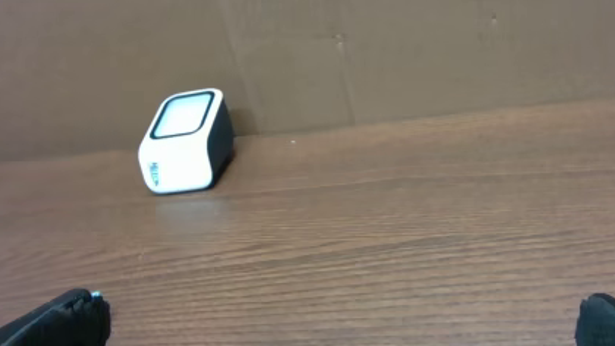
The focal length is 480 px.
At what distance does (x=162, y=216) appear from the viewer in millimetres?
557

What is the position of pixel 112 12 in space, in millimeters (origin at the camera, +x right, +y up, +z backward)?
(-273, 226, -679)

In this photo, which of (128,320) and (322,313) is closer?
(322,313)

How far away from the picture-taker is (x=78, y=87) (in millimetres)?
769

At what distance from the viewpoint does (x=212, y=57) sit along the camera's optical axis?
0.667 meters

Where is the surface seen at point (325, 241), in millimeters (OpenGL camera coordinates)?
(17, -61, -434)

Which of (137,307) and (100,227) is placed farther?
(100,227)

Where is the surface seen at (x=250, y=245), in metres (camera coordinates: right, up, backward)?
(-0.052, -0.067, -0.458)

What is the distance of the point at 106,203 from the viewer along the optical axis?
623 mm

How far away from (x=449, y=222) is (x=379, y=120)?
0.852 feet

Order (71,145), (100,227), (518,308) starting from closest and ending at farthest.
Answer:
1. (518,308)
2. (100,227)
3. (71,145)

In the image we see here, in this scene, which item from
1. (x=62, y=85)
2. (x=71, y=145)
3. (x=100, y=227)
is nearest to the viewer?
(x=100, y=227)

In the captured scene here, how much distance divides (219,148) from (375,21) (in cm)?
25.0

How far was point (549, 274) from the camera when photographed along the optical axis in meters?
0.329

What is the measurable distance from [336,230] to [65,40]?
543mm

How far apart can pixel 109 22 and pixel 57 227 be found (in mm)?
295

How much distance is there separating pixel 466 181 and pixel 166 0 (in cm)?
45.8

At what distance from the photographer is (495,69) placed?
0.561 meters

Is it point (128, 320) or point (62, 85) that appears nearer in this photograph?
point (128, 320)

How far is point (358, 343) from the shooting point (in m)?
0.323

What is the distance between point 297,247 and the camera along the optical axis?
17.25 inches

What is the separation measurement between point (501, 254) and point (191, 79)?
50.2cm

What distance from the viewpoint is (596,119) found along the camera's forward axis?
500 mm
